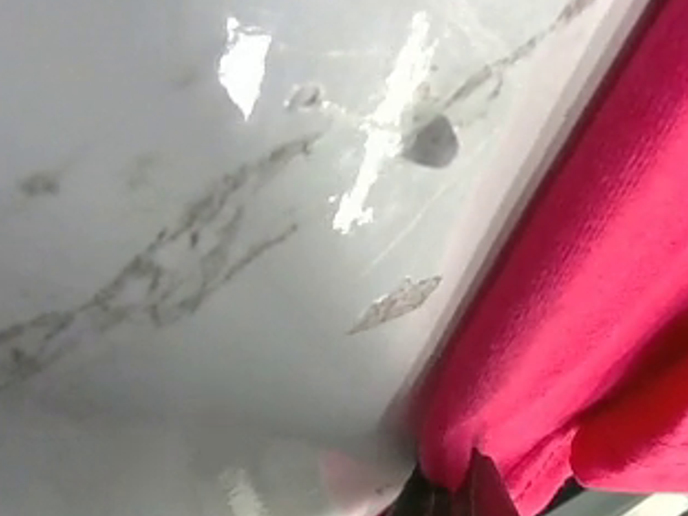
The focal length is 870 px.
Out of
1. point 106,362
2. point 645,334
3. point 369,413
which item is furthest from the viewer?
point 645,334

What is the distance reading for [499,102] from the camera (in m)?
0.072

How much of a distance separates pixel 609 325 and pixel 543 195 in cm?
3.6

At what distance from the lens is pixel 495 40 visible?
0.213 feet

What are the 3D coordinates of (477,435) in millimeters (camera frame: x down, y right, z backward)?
(26, 19, -124)

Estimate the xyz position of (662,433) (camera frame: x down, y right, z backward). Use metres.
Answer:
(0.031, 0.057, -0.148)

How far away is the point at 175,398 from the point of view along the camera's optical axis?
78mm

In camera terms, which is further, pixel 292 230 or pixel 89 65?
pixel 292 230

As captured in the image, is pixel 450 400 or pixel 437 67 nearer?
pixel 437 67

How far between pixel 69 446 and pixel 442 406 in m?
0.055

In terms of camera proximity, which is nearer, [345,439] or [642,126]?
[642,126]

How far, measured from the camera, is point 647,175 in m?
0.085

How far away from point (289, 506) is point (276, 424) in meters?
0.029

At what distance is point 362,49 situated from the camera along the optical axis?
0.058 metres

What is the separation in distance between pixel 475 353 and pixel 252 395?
3.2cm

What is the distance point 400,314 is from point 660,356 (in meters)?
0.075

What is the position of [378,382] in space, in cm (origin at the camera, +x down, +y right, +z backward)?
(1.5, 0.4, -10.3)

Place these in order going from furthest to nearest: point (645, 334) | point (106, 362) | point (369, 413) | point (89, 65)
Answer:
point (645, 334), point (369, 413), point (106, 362), point (89, 65)

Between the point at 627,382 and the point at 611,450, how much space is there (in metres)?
0.014

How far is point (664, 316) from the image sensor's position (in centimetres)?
13.0

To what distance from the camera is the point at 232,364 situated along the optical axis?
3.15 inches

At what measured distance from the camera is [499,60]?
0.221 feet

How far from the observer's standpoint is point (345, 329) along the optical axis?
0.287 ft
